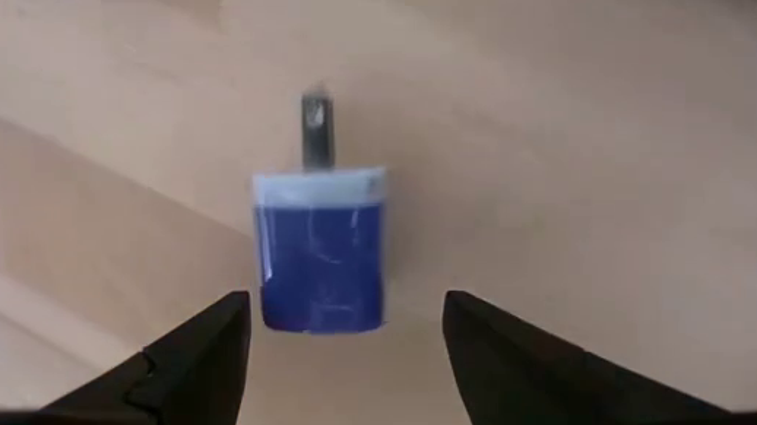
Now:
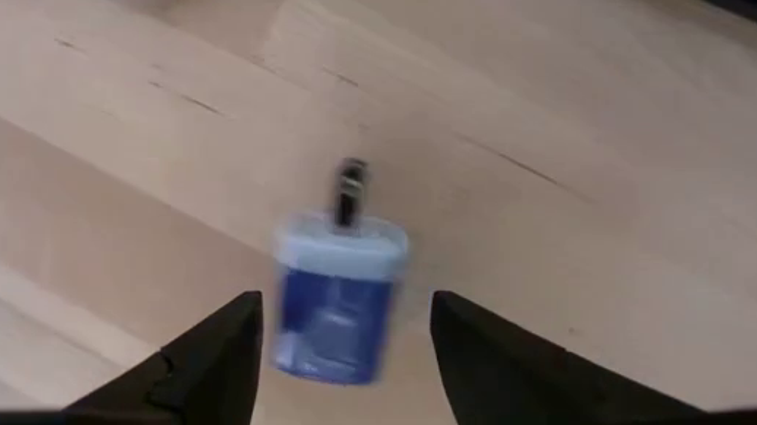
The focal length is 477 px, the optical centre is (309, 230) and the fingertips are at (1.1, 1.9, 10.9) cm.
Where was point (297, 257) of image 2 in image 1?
[272, 195]
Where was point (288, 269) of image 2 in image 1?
[264, 210]
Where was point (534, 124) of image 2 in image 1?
[505, 76]
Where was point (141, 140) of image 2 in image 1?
[101, 113]
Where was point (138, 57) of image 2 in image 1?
[96, 26]
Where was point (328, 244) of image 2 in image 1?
[303, 178]
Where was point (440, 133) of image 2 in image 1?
[412, 90]
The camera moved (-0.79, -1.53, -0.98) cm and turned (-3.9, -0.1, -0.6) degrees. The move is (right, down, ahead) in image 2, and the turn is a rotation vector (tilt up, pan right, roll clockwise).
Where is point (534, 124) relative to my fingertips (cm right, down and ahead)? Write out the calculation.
Same point in image 1: (505, 76)
Lens distortion: small
With the camera's turn undone = (505, 76) rotated by (3.9, 0.1, 0.6) degrees = (513, 41)
Shift in y = 41 - 124 = -83 px
Pixels from centre = 41 - 230 = -189 px
Depth = (focal length * move down - pixels from centre * move ahead) / shift = (477 * (-1.53) - (-189) * (-0.98)) / (-83) = (-729.81 - 185.22) / (-83) = -915.03 / (-83) = 11.0 cm
Right of the camera = (x - centre x) * depth / focal length = (534 - 309) * 11.0 / 477 = 5.2 cm
Down from the camera = (y - centre y) * depth / focal length = (124 - 230) * 11.0 / 477 = -2.4 cm
From the fingertips = (right, down, depth) - fingertips = (5.2, -2.4, 11.0) - (1.1, 1.9, 10.9) = (4.1, -4.3, 0.1) cm
Is that point where the fingertips would close? no
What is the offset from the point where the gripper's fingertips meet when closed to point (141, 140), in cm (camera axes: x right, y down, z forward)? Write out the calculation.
Same point in image 1: (101, 113)
Lens distortion: small
With the camera's turn undone = (101, 113) rotated by (3.9, 0.1, 0.6) degrees = (99, 76)
Shift in y = 76 - 140 = -64 px
Pixels from centre = 76 - 230 = -154 px
Depth = (focal length * move down - pixels from centre * move ahead) / shift = (477 * (-1.53) - (-154) * (-0.98)) / (-64) = (-729.81 - 150.92) / (-64) = -880.73 / (-64) = 13.8 cm
Right of the camera = (x - centre x) * depth / focal length = (141 - 309) * 13.8 / 477 = -4.9 cm
Down from the camera = (y - centre y) * depth / focal length = (140 - 230) * 13.8 / 477 = -2.6 cm
From the fingertips = (right, down, depth) - fingertips = (-4.9, -2.6, 13.8) - (1.1, 1.9, 10.9) = (-6.0, -4.5, 2.9) cm
Is that point where the fingertips would close? no
